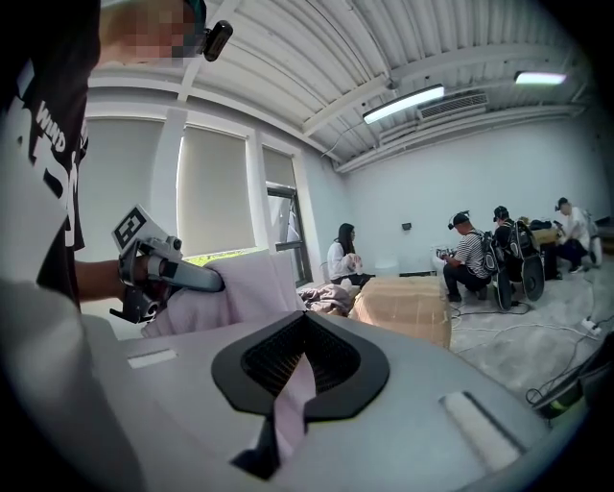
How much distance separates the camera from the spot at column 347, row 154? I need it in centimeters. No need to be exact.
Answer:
Approx. 284 cm
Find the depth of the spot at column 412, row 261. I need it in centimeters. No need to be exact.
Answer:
Approx. 240 cm
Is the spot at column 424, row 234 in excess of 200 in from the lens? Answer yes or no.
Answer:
No
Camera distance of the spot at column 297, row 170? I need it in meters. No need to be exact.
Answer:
Approx. 2.16 m
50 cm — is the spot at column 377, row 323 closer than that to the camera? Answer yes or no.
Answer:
No
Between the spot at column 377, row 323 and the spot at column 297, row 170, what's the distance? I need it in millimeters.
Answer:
Approx. 2219 mm
